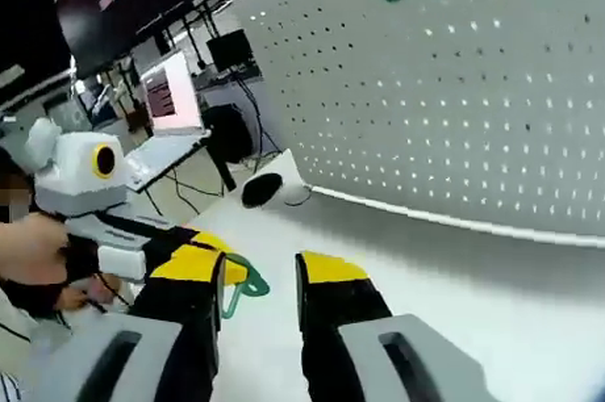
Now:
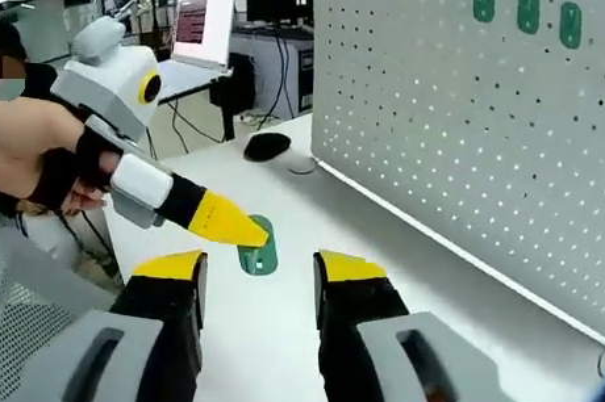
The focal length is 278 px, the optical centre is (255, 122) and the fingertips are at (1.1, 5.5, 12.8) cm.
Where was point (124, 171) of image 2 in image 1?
[105, 261]
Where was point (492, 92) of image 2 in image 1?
[433, 64]
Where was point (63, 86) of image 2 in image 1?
[40, 196]
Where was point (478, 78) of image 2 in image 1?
[415, 58]
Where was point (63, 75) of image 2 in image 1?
[37, 187]
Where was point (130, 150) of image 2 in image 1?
[104, 241]
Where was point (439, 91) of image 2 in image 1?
[386, 84]
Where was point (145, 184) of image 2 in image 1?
[125, 268]
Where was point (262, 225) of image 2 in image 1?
[241, 263]
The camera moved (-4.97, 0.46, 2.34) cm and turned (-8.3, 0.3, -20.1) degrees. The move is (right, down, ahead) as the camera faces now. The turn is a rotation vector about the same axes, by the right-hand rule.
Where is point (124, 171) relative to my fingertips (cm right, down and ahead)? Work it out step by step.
In image 1: (105, 261)
Lens distortion: too large to triangulate
Depth by eye ~ 13.6 cm
Right of the camera ~ -7.1 cm
Down from the camera ~ 2.6 cm
Offset = (right, down, depth) - fingertips = (-7.1, 2.6, 13.6) - (1.1, 5.5, 12.8) = (-8.2, -2.9, 0.8) cm
If I closed now, would that point be between the fingertips? no
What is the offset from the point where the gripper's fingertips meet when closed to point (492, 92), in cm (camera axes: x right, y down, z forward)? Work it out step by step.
In image 1: (433, 64)
Lens distortion: too large to triangulate
Depth by eye ~ 21.3 cm
Right of the camera ~ 24.9 cm
Down from the camera ~ -3.2 cm
Offset = (right, down, depth) - fingertips = (24.9, -3.2, 21.3) - (1.1, 5.5, 12.8) = (23.8, -8.7, 8.5) cm
If I closed now, would that point be between the fingertips? no
